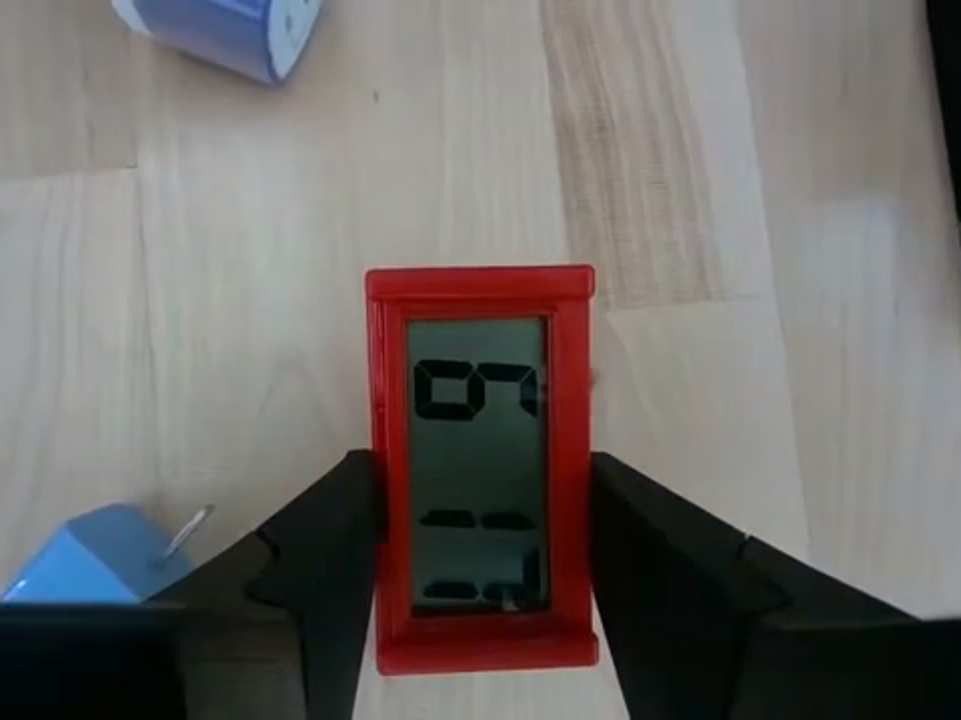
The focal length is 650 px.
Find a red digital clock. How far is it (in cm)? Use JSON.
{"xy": [479, 329], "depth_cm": 10.0}
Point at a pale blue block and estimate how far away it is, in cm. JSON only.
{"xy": [97, 563], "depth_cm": 11.4}
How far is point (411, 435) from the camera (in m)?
0.101
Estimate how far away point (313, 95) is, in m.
0.151
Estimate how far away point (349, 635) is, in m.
0.078
